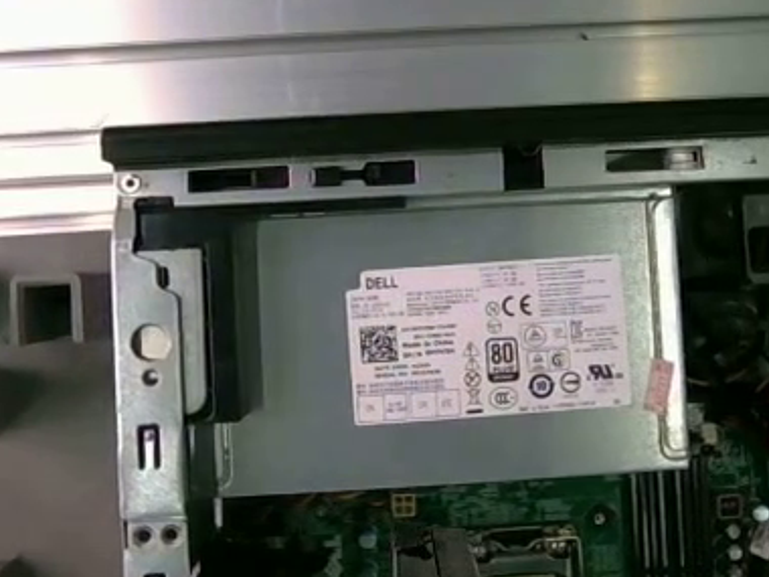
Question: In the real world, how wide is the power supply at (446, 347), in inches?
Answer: Around 3.0 inches

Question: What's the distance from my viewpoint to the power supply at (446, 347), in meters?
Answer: Around 0.222 meters

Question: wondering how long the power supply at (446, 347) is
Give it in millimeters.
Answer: Around 118 millimeters

